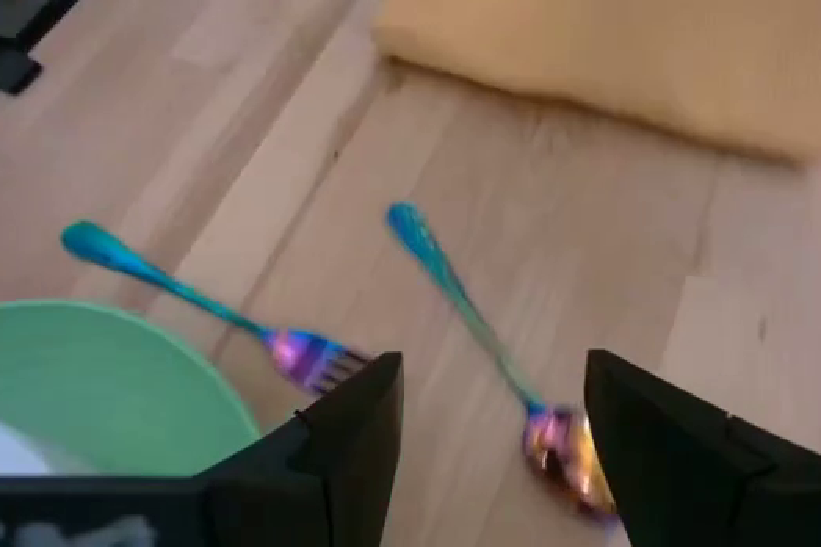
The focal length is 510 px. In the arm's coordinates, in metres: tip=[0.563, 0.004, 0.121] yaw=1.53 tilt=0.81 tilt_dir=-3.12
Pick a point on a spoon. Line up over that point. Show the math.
Spoon: pixel (558, 444)
Where the gripper would land: (485, 450)
Offset right in the picture ~ 0.030 m
Offset up in the picture ~ 0.001 m
Picture right, in the arm's axes = (cos(yaw), sin(yaw)) = (cos(1.53), sin(1.53)) = (0.041, 0.999)
Picture up, in the arm's axes = (-sin(yaw), cos(yaw)) = (-0.999, 0.041)
Move = offset right * picture right + offset up * picture up = 0.030 * (0.041, 0.999) + 0.001 * (-0.999, 0.041) = (0.000, 0.030) m
Target = tip + move = (0.563, 0.004) + (0.000, 0.030) = (0.563, 0.034) m
Distance to move = sqrt(0.000**2 + 0.030**2) = 0.030 m
Lined up before moving (within 0.02 m)? 0.030 >= 0.02, so no
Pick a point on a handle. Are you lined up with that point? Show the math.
Handle: pixel (91, 243)
Where the gripper would land: (485, 450)
Offset right in the picture ~ -0.203 m
Offset up in the picture ~ 0.103 m
Picture right, in the arm's axes = (cos(yaw), sin(yaw)) = (cos(1.53), sin(1.53)) = (0.041, 0.999)
Picture up, in the arm's axes = (-sin(yaw), cos(yaw)) = (-0.999, 0.041)
Move = offset right * picture right + offset up * picture up = -0.203 * (0.041, 0.999) + 0.103 * (-0.999, 0.041) = (-0.111, -0.199) m
Target = tip + move = (0.563, 0.004) + (-0.111, -0.199) = (0.452, -0.195) m
Distance to move = sqrt((-0.111)**2 + (-0.199)**2) = 0.228 m
Lined up (within 0.02 m)? 0.228 >= 0.02, so no
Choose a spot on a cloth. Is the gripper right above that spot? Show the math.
Cloth: pixel (721, 69)
Where the gripper would land: (485, 450)
Offset right in the picture ~ 0.125 m
Offset up in the picture ~ 0.180 m
Picture right, in the arm's axes = (cos(yaw), sin(yaw)) = (cos(1.53), sin(1.53)) = (0.041, 0.999)
Picture up, in the arm's axes = (-sin(yaw), cos(yaw)) = (-0.999, 0.041)
Move = offset right * picture right + offset up * picture up = 0.125 * (0.041, 0.999) + 0.180 * (-0.999, 0.041) = (-0.175, 0.132) m
Target = tip + move = (0.563, 0.004) + (-0.175, 0.132) = (0.388, 0.136) m
Distance to move = sqrt((-0.175)**2 + 0.132**2) = 0.219 m
Lined up (within 0.02 m)? 0.219 >= 0.02, so no
